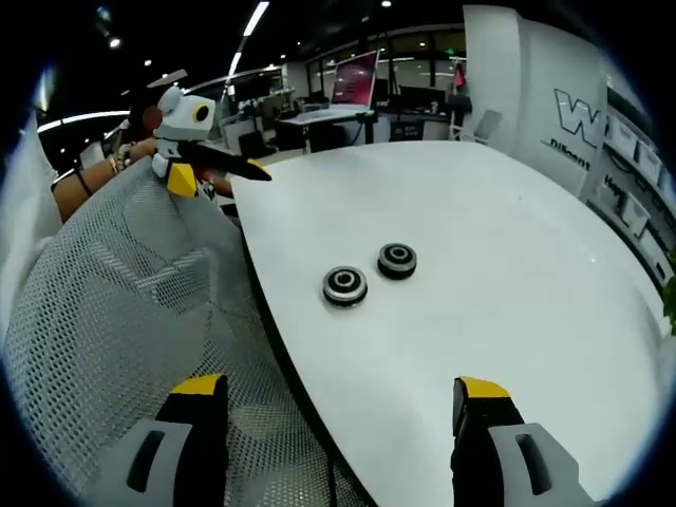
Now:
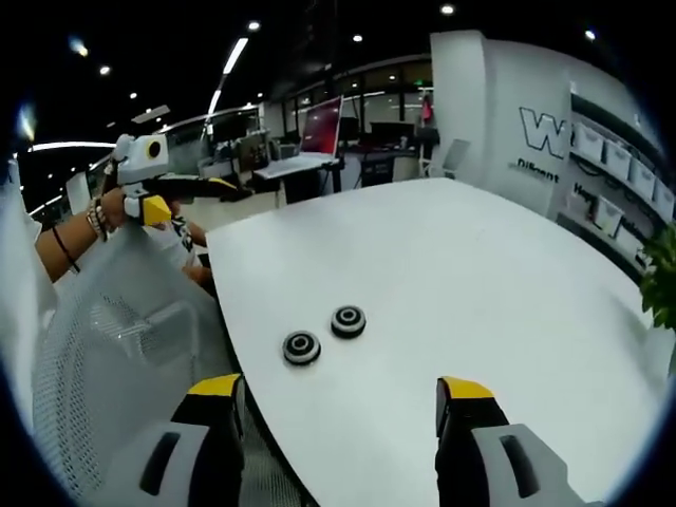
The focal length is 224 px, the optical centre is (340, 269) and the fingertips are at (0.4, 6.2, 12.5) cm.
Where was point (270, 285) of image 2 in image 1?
[306, 222]
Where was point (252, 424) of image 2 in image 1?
[277, 369]
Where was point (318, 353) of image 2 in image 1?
[363, 293]
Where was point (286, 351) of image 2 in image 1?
[327, 287]
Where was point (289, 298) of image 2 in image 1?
[328, 234]
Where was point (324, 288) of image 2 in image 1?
[367, 227]
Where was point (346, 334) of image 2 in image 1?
[395, 274]
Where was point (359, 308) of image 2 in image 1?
[410, 248]
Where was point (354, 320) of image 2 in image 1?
[405, 259]
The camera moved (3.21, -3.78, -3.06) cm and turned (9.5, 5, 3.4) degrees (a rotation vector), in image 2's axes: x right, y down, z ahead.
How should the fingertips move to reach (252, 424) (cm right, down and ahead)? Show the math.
In image 1: (277, 369)
Lens distortion: too large to triangulate
Depth by eye ~ 18.1 cm
Right of the camera ~ -9.2 cm
Down from the camera ~ 16.3 cm
Offset = (right, down, depth) - fingertips = (-9.2, 16.3, 18.1) - (0.4, 6.2, 12.5) = (-9.6, 10.1, 5.6) cm
Would closing now pinch that exact spot? no
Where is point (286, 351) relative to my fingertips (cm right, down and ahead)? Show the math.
In image 1: (327, 287)
Lens distortion: too large to triangulate
Depth by eye ~ 23.6 cm
Right of the camera ~ -6.1 cm
Down from the camera ~ 9.3 cm
Offset = (right, down, depth) - fingertips = (-6.1, 9.3, 23.6) - (0.4, 6.2, 12.5) = (-6.5, 3.1, 11.1) cm
Would closing now pinch that exact spot? no
